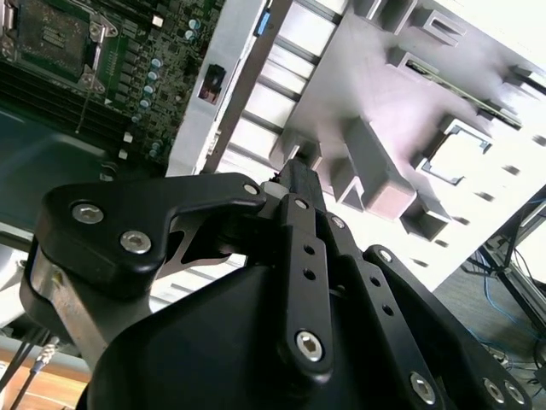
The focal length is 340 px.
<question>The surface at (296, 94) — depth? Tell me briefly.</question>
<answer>The camera is separated from the surface at (296, 94) by 34.4 centimeters.</answer>
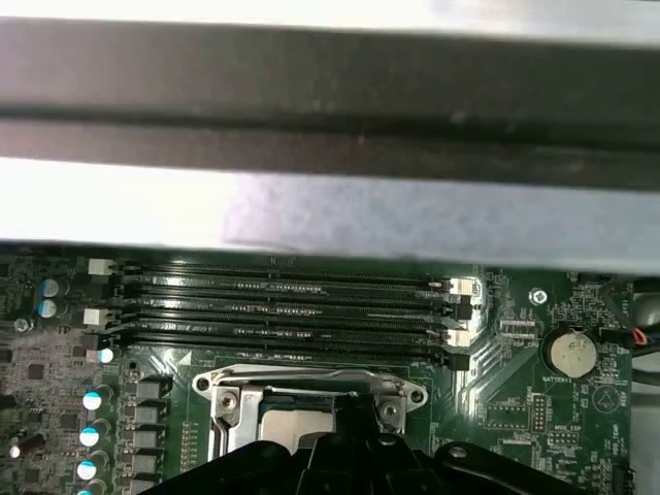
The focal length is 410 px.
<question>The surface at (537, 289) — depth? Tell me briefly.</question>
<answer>The camera is separated from the surface at (537, 289) by 18.1 centimeters.</answer>
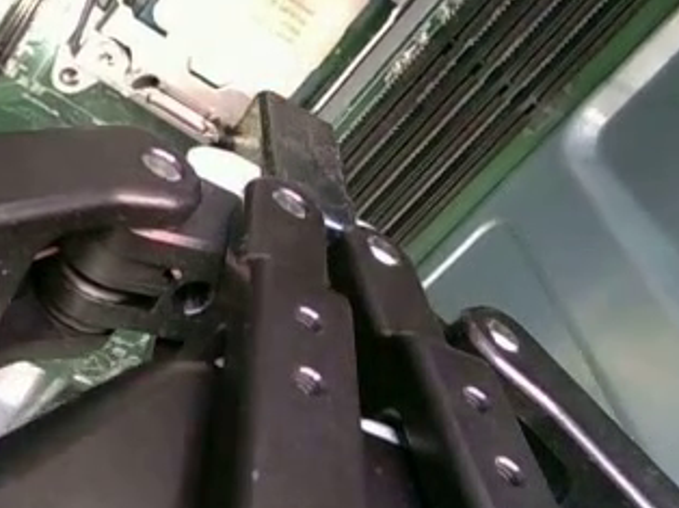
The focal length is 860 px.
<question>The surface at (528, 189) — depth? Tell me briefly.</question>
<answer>The camera is separated from the surface at (528, 189) by 24.8 centimeters.</answer>
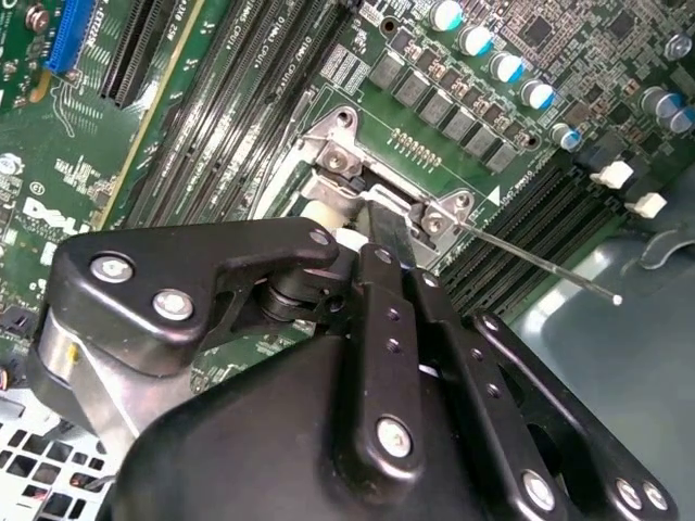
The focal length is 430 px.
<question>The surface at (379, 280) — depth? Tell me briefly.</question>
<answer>The camera is separated from the surface at (379, 280) by 10.6 centimeters.</answer>
